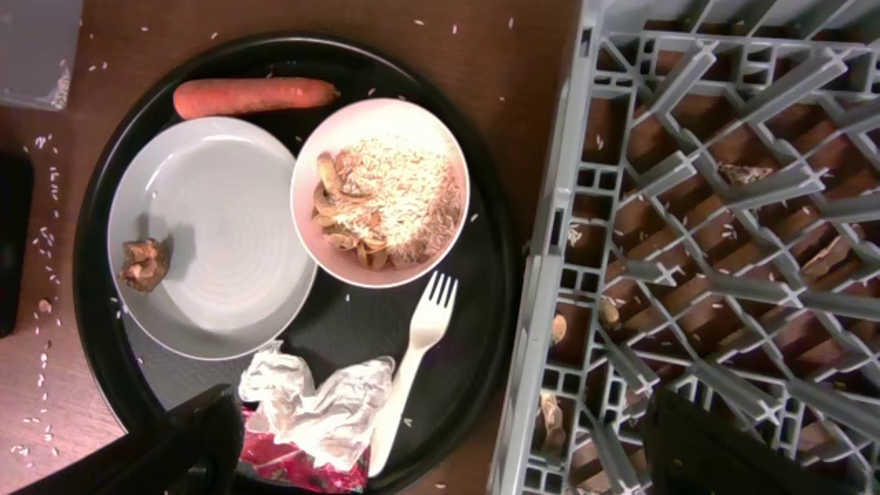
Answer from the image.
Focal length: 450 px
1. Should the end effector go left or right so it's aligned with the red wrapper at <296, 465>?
Left
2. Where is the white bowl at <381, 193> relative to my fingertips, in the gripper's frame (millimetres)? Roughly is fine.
Left by 39 millimeters; down by 22 millimeters; forward by 222 millimeters
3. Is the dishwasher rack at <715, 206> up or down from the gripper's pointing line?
Down
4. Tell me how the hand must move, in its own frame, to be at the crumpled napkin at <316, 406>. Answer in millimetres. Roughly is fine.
Left by 89 millimeters; down by 171 millimeters; forward by 177 millimeters
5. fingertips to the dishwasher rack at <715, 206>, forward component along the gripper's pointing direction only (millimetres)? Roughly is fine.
About 198 millimeters
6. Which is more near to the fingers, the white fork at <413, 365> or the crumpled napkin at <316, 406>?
The white fork
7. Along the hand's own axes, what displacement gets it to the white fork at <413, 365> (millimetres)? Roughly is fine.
Left by 17 millimeters; down by 134 millimeters; forward by 179 millimeters
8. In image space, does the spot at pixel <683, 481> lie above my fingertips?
No
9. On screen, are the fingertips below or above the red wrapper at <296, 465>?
Above
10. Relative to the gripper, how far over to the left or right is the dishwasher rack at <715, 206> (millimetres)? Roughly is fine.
Right by 177 millimeters
